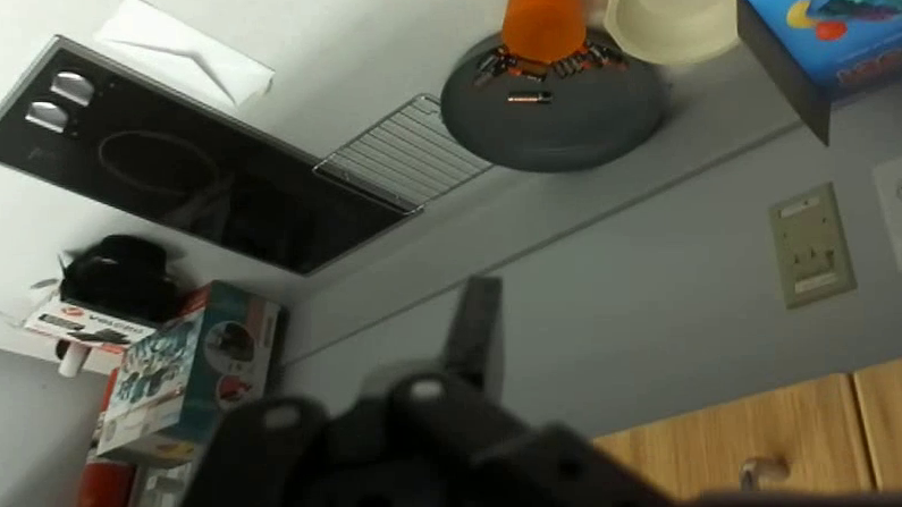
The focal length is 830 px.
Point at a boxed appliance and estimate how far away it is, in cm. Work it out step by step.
Location: (196, 369)
Edge pixels: (104, 455), (271, 301)
Apparent span = sqrt((271 - 104)^2 + (455 - 301)^2) = 227 px
Physical span ≈ 36.5 cm
Distance from the camera = focal length * physical span / apparent span = 830 * 36.5 / 227 = 133.5 cm
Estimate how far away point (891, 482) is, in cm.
32.6
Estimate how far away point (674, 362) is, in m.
0.888
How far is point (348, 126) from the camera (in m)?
1.038
